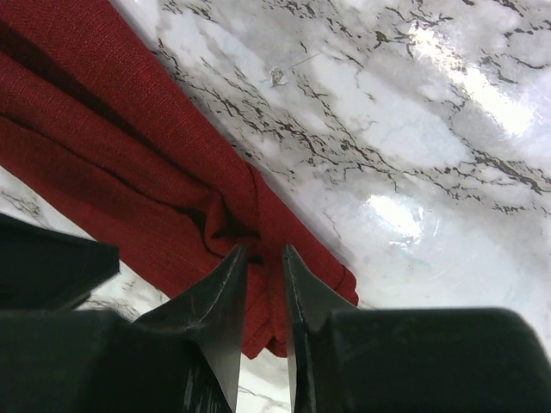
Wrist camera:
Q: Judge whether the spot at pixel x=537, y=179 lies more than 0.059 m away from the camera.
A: yes
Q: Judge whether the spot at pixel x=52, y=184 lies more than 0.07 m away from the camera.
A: yes
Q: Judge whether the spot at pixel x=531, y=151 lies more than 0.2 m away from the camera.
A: no
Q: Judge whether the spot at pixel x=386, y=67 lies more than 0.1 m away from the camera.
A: yes
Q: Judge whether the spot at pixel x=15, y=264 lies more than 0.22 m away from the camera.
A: no
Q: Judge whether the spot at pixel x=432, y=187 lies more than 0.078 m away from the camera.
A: yes
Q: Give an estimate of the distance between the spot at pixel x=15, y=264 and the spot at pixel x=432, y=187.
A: 0.158 m
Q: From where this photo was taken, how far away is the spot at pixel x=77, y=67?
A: 0.139 m
